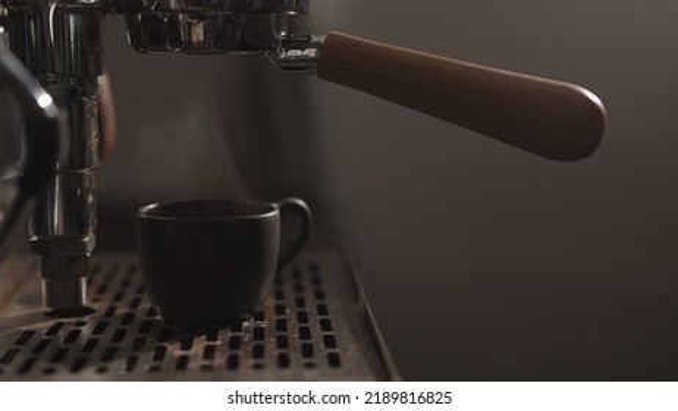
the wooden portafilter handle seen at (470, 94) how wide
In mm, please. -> 27mm
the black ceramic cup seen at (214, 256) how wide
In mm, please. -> 57mm
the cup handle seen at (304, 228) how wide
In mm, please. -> 15mm
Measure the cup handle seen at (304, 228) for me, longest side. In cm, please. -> 3.5cm
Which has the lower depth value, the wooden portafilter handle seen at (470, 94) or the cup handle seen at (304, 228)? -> The wooden portafilter handle
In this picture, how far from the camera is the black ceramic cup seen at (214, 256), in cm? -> 63.5cm
